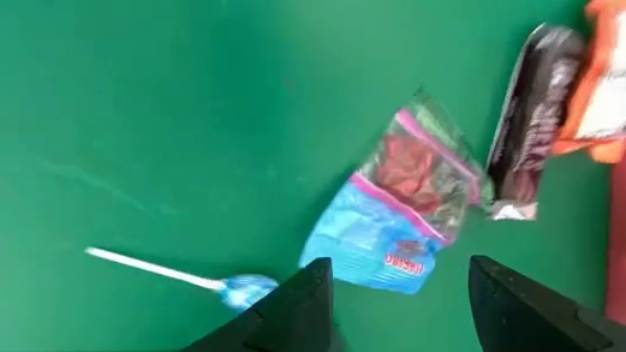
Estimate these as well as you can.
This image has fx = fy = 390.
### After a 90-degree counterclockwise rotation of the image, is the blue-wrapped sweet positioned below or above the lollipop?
Above

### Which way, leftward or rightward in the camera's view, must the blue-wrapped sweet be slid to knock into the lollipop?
Leftward

